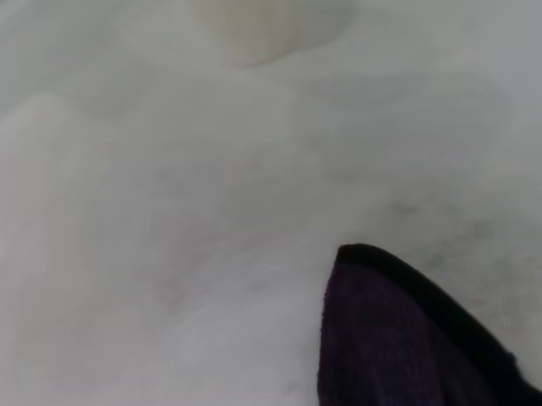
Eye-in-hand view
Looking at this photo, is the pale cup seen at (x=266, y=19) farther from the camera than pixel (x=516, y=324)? Yes
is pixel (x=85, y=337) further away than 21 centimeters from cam Yes
